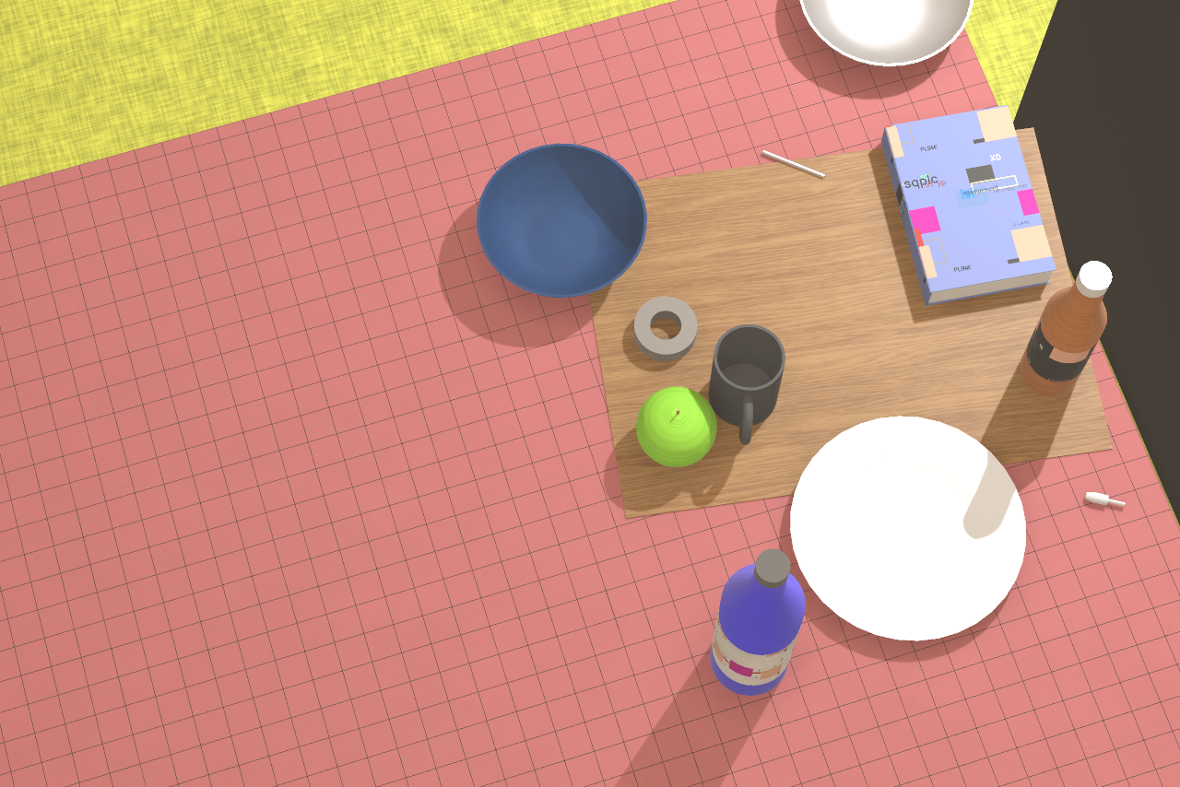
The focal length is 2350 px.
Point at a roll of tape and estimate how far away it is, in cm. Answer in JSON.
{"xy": [669, 311], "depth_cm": 239.2}
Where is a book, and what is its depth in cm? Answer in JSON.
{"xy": [967, 205], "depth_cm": 241.9}
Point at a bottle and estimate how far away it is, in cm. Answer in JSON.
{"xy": [757, 625], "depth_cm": 207.6}
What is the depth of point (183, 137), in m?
2.484
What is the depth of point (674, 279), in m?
2.425
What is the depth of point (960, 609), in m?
2.283
